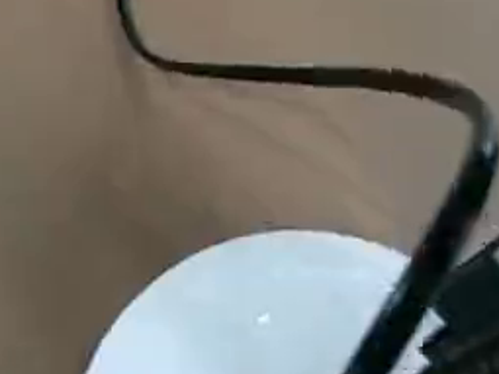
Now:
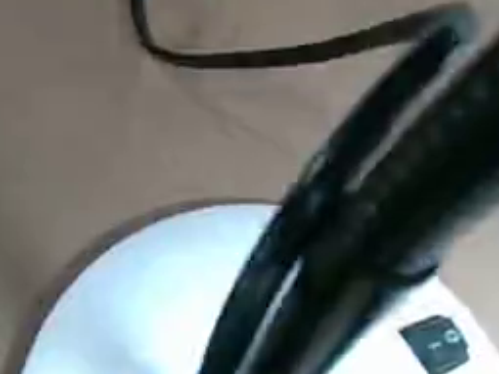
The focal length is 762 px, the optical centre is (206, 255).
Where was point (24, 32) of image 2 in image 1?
[17, 51]
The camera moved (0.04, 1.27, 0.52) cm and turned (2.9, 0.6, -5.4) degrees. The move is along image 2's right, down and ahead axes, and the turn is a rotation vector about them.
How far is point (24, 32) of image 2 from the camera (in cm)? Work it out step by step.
In image 1: (17, 51)
Lens distortion: small
With the camera's turn undone = (17, 51) rotated by (-2.9, -0.6, 5.4) degrees = (29, 74)
Shift in y = 74 − 32 = 42 px
Pixels from centre = 74 − 255 = -181 px
Depth = (focal length × move down − pixels from centre × move ahead) ÷ shift = (762 × 1.27 − (-181) × 0.52) ÷ 42 = (967.74 − (-94.12)) ÷ 42 = 1061.86 ÷ 42 = 25.3 cm
